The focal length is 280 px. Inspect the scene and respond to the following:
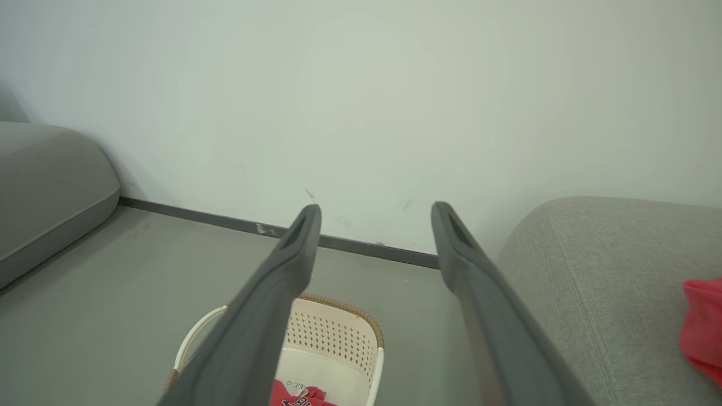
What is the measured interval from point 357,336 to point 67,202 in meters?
0.916

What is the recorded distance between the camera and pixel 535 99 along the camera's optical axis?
0.451m

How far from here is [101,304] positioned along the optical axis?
66.7 cm

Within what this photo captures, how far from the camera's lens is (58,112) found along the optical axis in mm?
885

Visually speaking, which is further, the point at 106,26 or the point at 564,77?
the point at 106,26

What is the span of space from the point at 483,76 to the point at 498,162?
160 mm

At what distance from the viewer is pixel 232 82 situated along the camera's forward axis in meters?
0.617

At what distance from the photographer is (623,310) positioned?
0.239 metres

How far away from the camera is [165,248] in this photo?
0.836 meters

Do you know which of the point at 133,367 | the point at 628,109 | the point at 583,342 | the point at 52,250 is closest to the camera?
the point at 583,342

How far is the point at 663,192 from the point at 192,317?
0.969 meters

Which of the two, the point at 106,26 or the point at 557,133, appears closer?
the point at 557,133

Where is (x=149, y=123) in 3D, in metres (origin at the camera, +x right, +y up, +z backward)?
(-0.593, 0.215, -0.772)

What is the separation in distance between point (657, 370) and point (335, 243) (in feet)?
2.185

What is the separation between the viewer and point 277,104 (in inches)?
24.08

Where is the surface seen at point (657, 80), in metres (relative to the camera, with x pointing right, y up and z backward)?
(0.430, 0.172, -0.385)

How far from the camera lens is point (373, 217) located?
70.1cm

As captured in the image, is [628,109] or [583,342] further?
[628,109]

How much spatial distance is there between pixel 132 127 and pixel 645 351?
1125mm

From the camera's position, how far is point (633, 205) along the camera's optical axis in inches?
14.17

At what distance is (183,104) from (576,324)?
33.98 inches

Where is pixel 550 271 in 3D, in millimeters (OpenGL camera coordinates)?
(222, -84, -324)

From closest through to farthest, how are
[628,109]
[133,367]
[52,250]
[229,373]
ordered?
[229,373] → [628,109] → [133,367] → [52,250]
